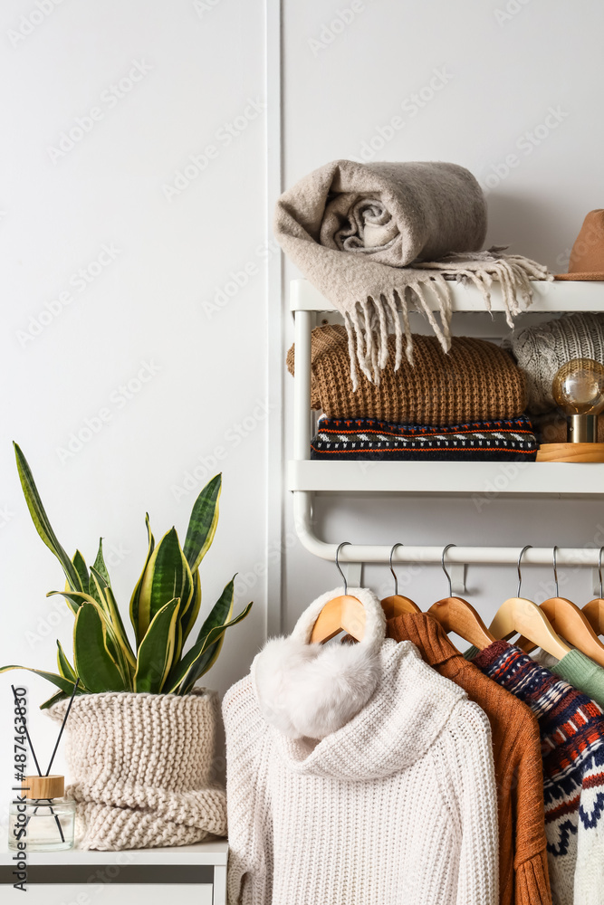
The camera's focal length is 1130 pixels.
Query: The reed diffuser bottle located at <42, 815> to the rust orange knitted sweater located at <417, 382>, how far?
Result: 86.6 centimetres
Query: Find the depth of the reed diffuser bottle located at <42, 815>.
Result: 167.2 centimetres
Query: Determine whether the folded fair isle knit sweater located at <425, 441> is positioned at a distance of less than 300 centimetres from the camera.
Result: Yes
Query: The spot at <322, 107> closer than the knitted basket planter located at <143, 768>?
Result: No
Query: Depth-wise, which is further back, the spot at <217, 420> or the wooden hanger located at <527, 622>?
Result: The spot at <217, 420>
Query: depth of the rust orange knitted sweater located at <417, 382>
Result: 176.8 centimetres
